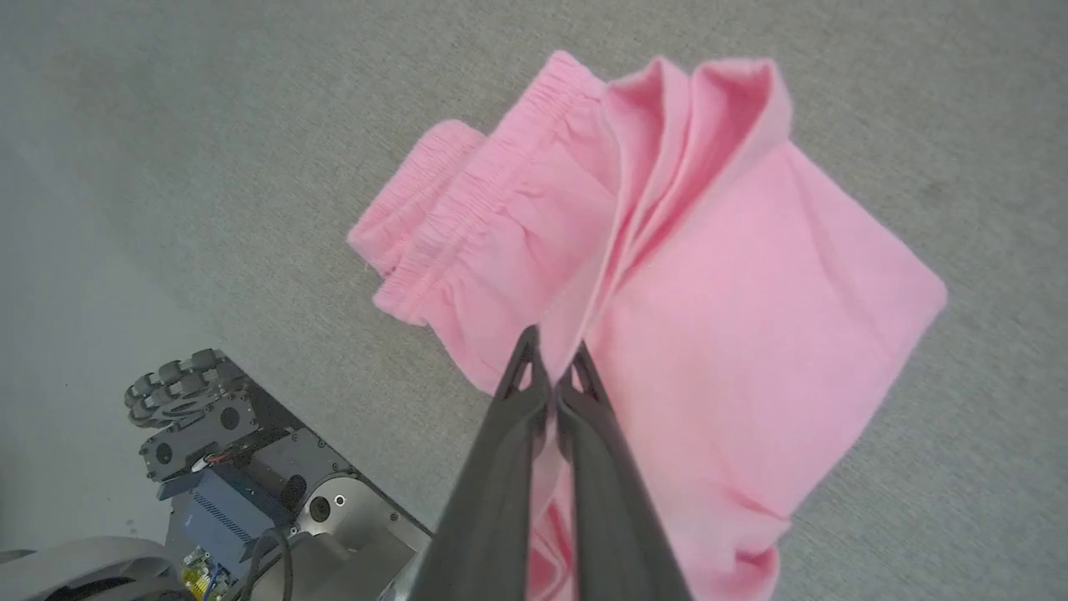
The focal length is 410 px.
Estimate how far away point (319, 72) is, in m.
0.204
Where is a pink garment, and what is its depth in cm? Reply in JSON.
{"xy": [758, 270], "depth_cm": 14.6}
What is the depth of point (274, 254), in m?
0.210
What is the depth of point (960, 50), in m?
0.158
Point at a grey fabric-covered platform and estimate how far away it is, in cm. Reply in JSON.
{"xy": [224, 118], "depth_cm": 21.7}
